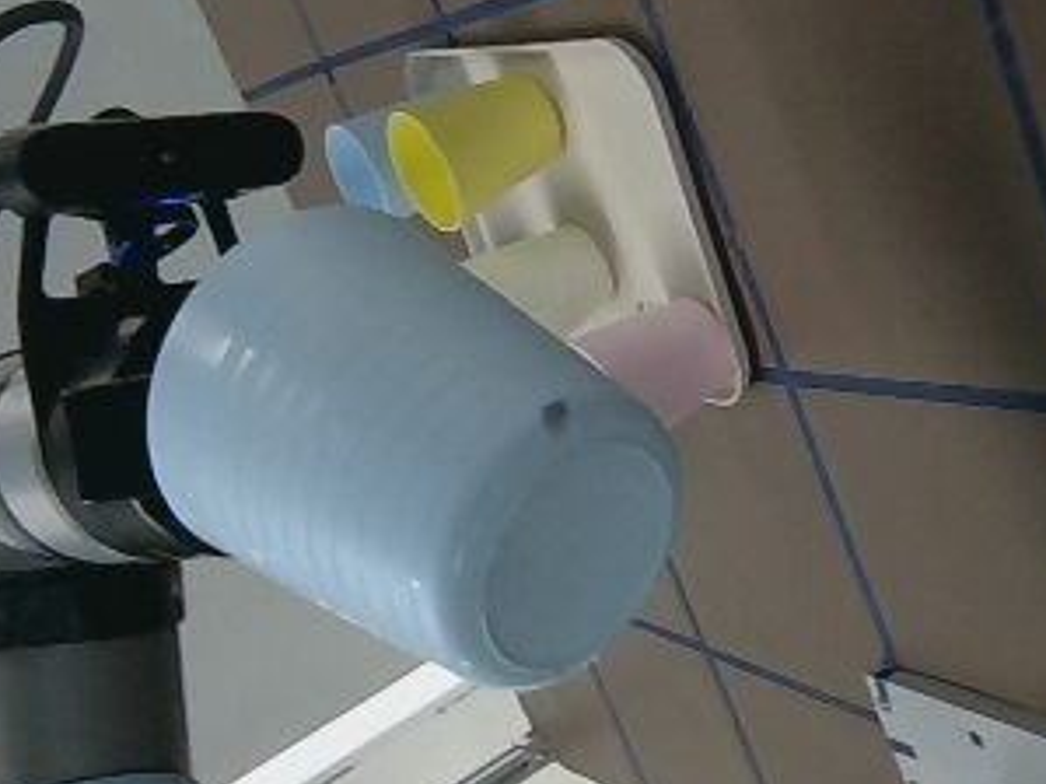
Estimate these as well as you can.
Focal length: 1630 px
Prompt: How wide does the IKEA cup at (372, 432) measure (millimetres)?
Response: 79mm

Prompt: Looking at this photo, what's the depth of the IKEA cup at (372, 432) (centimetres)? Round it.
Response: 34cm

